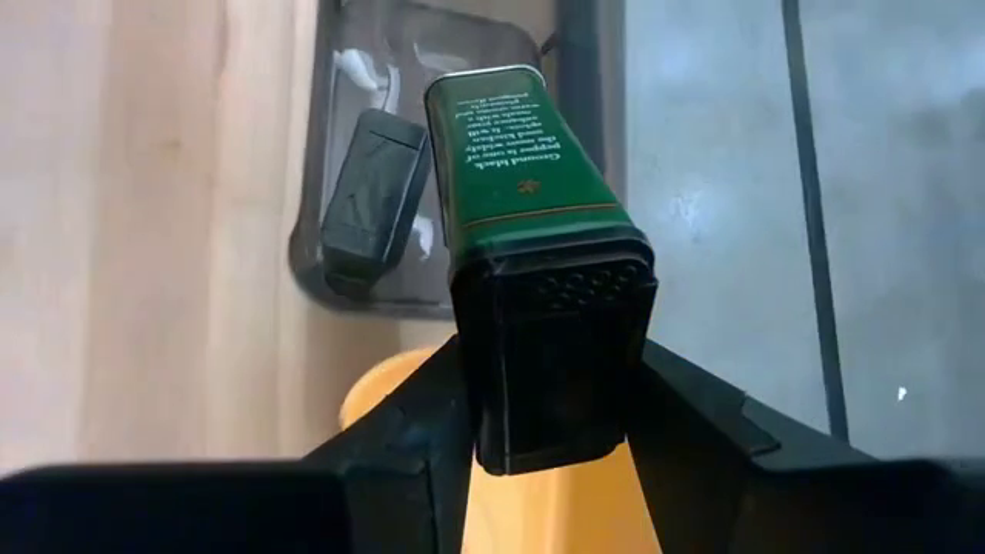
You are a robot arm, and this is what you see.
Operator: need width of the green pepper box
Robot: 1.2 in
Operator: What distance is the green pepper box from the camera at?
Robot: 2.9 in
